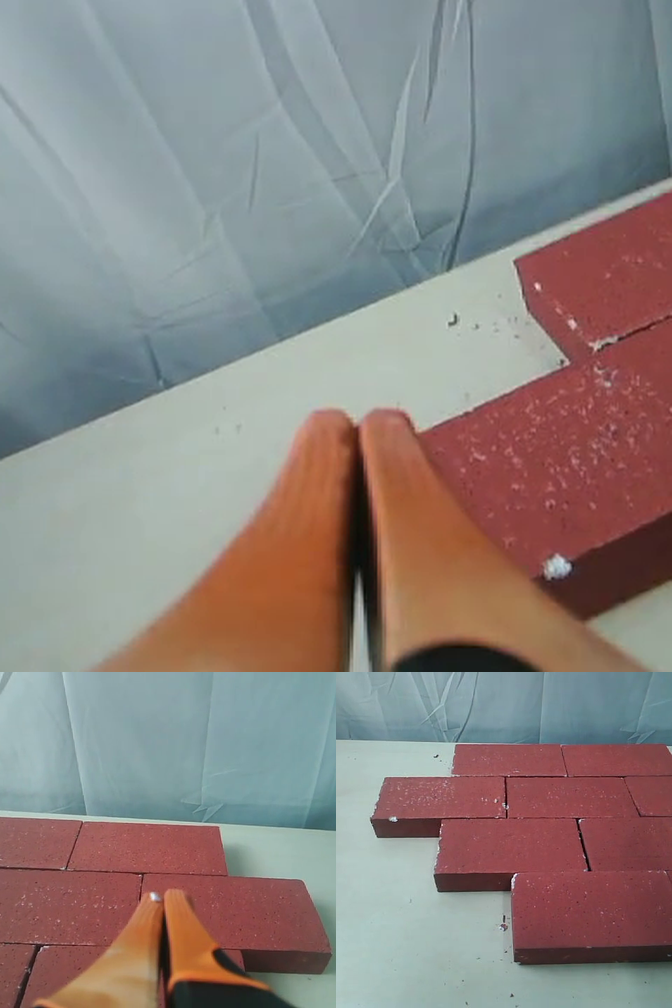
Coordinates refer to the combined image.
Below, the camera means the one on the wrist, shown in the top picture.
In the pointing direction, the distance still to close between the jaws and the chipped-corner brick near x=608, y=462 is 28.7 centimeters.
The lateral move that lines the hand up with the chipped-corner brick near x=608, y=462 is 13.8 centimeters right.
